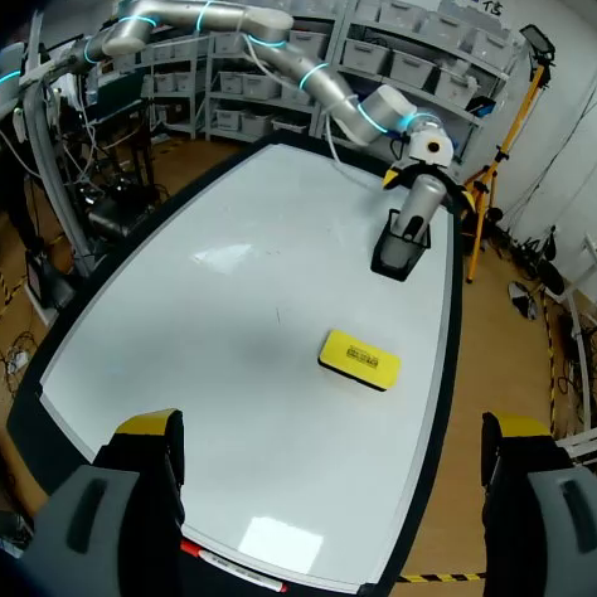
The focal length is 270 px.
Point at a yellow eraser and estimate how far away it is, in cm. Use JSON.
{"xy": [358, 360], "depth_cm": 35.0}
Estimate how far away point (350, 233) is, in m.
0.53
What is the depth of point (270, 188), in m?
0.57
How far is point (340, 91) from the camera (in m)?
0.45
